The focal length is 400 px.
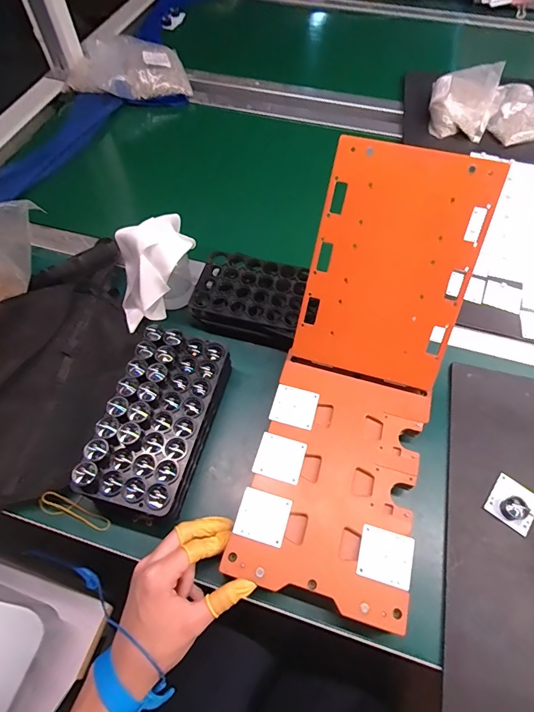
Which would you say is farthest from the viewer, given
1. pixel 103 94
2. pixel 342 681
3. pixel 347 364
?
pixel 103 94

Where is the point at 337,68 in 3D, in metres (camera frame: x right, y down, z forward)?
(0.200, -0.816, 1.139)

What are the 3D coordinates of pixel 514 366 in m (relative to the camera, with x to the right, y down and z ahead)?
(0.311, 0.014, 0.504)

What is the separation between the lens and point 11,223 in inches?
18.62

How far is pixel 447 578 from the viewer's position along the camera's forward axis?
0.392 meters

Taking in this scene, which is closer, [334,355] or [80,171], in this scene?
[334,355]

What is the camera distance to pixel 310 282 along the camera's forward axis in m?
0.439

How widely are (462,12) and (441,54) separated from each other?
4.13 inches

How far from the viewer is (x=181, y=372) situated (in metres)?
0.448

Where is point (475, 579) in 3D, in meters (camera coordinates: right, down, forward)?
(0.202, 0.217, 0.390)

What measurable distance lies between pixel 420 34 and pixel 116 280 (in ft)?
3.565

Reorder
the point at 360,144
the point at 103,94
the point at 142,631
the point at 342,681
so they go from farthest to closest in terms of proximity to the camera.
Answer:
the point at 103,94
the point at 342,681
the point at 360,144
the point at 142,631

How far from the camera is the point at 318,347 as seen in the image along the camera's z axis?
45.8 cm

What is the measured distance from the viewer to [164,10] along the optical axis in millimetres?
990

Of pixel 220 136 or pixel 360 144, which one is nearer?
pixel 360 144

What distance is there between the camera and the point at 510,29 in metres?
0.992

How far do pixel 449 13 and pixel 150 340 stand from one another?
1.204 meters

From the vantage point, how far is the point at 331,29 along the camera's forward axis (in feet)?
3.594

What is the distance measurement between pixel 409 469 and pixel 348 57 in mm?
1177

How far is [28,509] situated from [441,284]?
49.2cm

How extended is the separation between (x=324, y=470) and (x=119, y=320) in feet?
1.056

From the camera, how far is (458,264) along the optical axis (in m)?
0.406

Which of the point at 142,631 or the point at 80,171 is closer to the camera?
the point at 142,631
